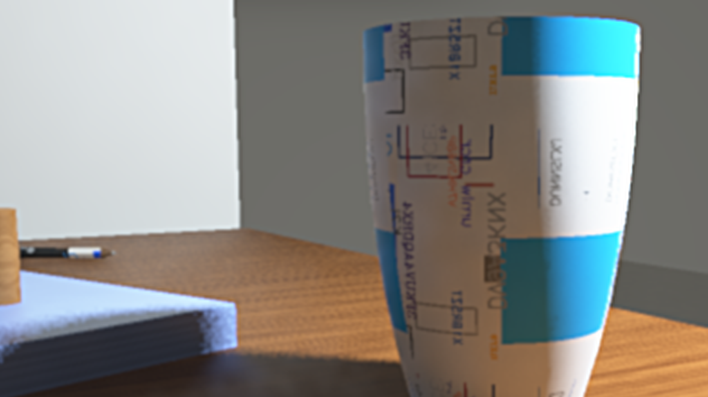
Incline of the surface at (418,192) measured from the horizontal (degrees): 86 deg
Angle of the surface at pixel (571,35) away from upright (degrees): 0 deg
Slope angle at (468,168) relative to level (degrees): 86 deg
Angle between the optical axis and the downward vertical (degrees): 86 deg
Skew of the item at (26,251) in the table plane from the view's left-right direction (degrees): 6 deg
